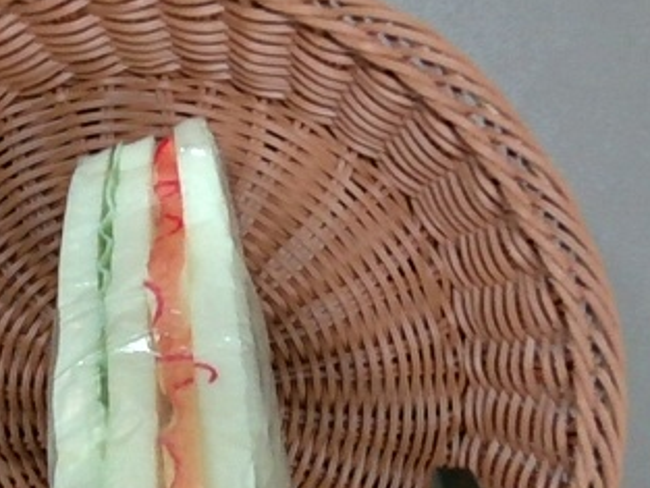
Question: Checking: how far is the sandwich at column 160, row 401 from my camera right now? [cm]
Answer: 19.3 cm

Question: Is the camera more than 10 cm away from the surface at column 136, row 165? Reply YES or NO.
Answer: YES

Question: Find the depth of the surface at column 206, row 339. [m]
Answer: 0.202 m

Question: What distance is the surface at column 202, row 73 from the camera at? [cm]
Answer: 26.5 cm

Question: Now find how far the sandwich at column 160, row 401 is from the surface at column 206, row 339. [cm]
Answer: 1.9 cm

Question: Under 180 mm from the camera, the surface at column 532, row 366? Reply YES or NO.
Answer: NO

